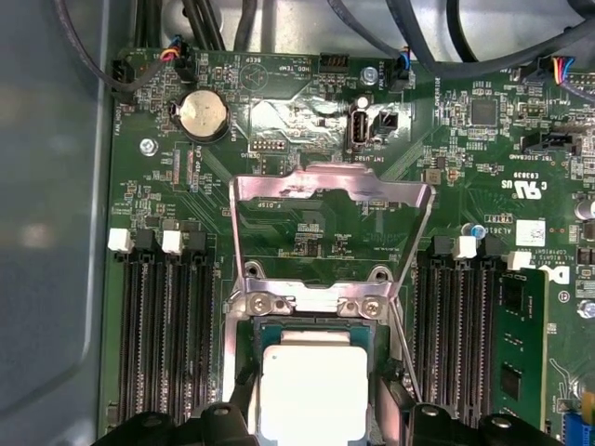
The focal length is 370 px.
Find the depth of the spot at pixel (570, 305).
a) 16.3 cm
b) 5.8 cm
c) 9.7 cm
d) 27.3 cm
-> a)
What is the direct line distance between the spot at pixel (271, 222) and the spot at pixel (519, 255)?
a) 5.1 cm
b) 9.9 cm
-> b)
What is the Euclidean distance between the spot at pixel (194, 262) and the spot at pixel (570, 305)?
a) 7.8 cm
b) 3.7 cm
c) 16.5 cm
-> c)
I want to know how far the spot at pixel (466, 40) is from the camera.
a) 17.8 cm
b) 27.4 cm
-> a)
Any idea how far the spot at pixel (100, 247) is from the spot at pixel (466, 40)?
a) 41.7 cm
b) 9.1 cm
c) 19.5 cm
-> c)
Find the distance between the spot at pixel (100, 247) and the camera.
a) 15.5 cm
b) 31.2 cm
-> a)
